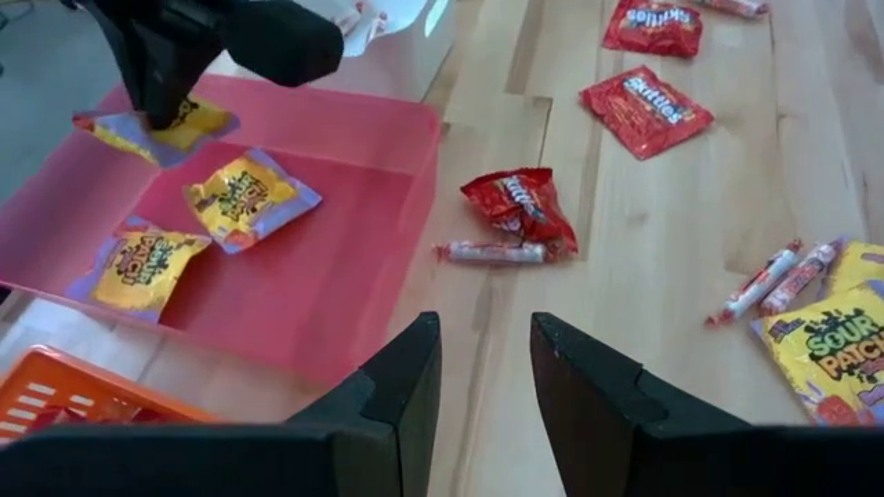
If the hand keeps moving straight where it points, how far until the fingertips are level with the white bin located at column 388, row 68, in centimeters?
Around 27.5 centimeters.
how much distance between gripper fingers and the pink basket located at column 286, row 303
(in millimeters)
Around 231 millimeters.
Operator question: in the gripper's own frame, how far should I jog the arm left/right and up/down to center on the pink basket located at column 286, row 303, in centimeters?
12.0 centimeters left; 8.2 centimeters down.
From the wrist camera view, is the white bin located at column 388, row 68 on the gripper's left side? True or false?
True.
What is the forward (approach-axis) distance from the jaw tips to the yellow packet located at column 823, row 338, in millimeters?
Around 123 millimeters.
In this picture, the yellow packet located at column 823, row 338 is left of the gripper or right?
Right.
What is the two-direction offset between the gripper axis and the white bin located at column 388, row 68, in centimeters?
5.5 centimeters left; 7.2 centimeters up.
